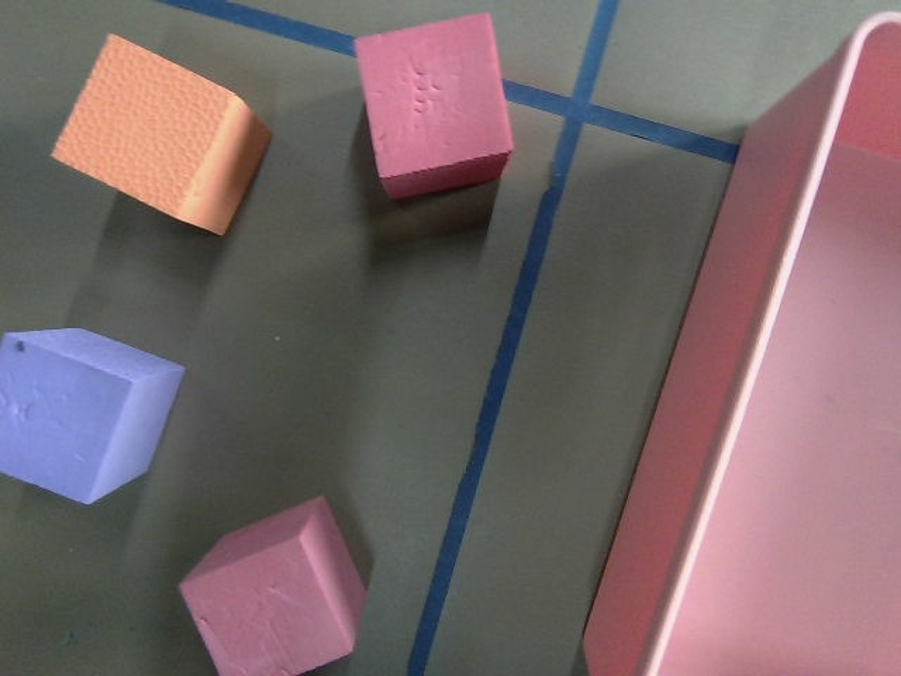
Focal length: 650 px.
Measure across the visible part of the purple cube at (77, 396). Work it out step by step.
Physical size ≈ 7.9 cm
Edge pixels: (44, 487), (100, 335)
Size in the image = √((100 - 44)² + (487 - 335)²) = 162 px
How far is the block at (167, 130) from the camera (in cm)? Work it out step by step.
Physical size ≈ 5.9 cm
Edge pixels: (135, 198), (195, 75)
Size in the image = √((195 - 135)² + (198 - 75)²) = 137 px
Depth = focal length · physical size / size in the image = 650 · 5.9 / 137 = 28.0 cm
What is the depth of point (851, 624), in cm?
35.1
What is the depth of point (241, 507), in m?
0.348
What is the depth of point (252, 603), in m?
0.293
